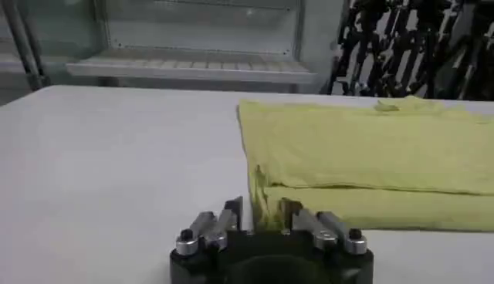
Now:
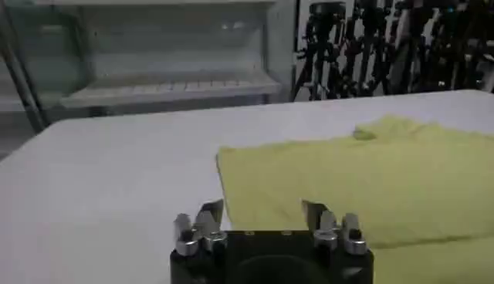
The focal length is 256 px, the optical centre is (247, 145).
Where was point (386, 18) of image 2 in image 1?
[444, 11]
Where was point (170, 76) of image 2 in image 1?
[190, 53]
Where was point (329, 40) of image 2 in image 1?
[376, 31]
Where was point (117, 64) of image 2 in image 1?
[134, 34]
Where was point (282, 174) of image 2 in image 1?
[349, 200]
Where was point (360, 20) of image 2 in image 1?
[414, 11]
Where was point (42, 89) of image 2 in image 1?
[45, 50]
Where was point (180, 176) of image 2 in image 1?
[195, 183]
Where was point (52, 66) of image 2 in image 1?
[60, 26]
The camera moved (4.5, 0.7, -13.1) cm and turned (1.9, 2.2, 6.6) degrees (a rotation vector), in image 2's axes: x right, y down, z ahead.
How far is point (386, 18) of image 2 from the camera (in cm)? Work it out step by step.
In image 1: (444, 11)
Lens distortion: small
With the camera's turn undone = (444, 11) rotated by (-1.9, -2.2, -6.6) degrees = (410, 5)
Parallax in x = 410 − 386 = 24 px
Pixels from centre = 410 − 247 = 163 px
Depth = (focal length × move right − pixels from centre × move ahead) / parallax = (256 × 4.5 − 163 × (-13.1)) / 24 = (1152 − (-2135.3)) / 24 = 3287.3 / 24 = 137.0 cm
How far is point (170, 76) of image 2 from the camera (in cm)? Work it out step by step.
In image 1: (190, 53)
Lens distortion: small
With the camera's turn undone = (190, 53) rotated by (-1.9, -2.2, -6.6) degrees = (171, 69)
Parallax in y = 69 − 76 = -7 px, too small to triangulate
Estimated depth ≈ 129.9 cm
